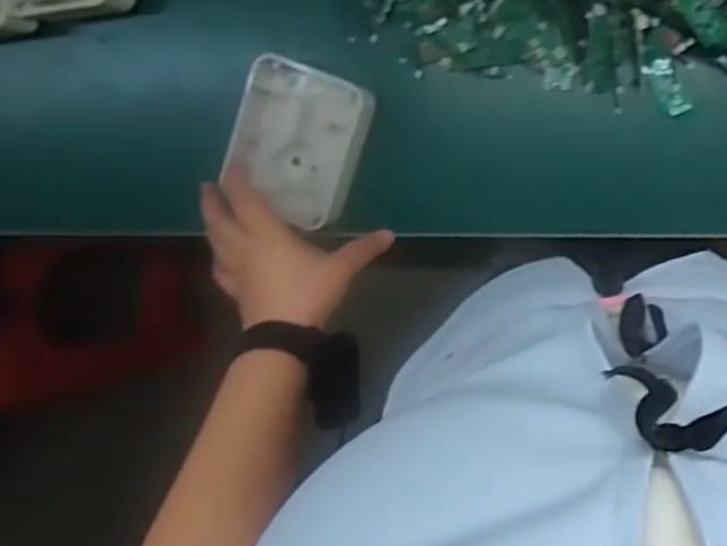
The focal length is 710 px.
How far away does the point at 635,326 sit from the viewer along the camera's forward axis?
0.973 feet

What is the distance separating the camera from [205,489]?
467mm

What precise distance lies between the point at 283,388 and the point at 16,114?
51.9cm

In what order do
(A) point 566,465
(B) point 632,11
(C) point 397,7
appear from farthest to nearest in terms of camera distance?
(C) point 397,7
(B) point 632,11
(A) point 566,465

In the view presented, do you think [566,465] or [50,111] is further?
[50,111]

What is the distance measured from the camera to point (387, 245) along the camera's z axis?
0.58 meters

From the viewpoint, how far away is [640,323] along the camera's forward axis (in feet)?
0.97

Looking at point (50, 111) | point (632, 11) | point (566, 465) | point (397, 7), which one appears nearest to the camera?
point (566, 465)

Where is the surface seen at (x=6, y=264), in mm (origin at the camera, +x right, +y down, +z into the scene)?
(-483, -17, 1136)

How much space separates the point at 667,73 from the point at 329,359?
0.35 metres

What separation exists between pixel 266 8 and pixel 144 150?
240 mm

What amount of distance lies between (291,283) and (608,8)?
31.6 cm

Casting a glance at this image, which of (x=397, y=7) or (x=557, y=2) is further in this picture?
(x=397, y=7)

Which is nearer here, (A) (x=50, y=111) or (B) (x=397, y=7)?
(B) (x=397, y=7)

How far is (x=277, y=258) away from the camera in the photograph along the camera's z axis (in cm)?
54.9

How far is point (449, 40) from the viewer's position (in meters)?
0.57

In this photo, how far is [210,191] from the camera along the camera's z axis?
60.0 cm

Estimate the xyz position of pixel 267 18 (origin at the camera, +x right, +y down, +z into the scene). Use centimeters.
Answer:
(-9.7, -27.8, 80.2)

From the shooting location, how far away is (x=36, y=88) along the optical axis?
2.669 ft

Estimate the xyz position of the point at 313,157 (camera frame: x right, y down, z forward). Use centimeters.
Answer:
(-3.8, -10.3, 64.5)

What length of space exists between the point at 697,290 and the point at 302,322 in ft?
0.91

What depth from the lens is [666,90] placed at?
52.6cm

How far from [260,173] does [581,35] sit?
0.30 m
